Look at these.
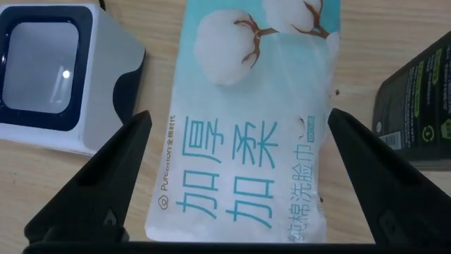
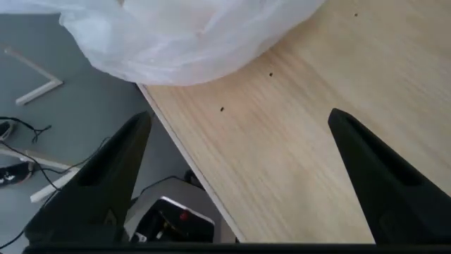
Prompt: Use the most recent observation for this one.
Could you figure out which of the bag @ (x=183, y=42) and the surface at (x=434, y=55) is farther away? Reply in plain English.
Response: The farther one is the surface at (x=434, y=55).

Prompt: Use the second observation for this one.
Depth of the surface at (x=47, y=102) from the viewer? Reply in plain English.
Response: Roughly 1.253 meters.

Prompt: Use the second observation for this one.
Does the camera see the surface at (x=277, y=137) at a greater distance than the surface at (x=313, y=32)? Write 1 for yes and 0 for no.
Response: 0

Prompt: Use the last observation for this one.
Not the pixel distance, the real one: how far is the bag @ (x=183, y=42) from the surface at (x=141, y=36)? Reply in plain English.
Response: About 0.034 meters.

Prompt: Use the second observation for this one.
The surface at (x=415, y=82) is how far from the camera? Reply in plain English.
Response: 0.203 meters or so.

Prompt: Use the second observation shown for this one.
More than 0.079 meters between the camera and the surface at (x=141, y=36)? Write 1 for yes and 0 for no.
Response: 1

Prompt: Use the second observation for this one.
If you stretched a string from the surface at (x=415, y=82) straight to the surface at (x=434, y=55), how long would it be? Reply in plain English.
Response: Roughly 0.038 meters.

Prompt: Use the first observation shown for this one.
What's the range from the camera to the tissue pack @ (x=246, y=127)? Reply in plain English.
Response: The camera is 0.131 meters from the tissue pack @ (x=246, y=127).

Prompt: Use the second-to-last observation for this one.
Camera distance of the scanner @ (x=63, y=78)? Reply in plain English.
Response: Maybe 0.172 meters.

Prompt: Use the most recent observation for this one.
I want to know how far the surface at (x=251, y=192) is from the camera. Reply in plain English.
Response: Roughly 0.177 meters.

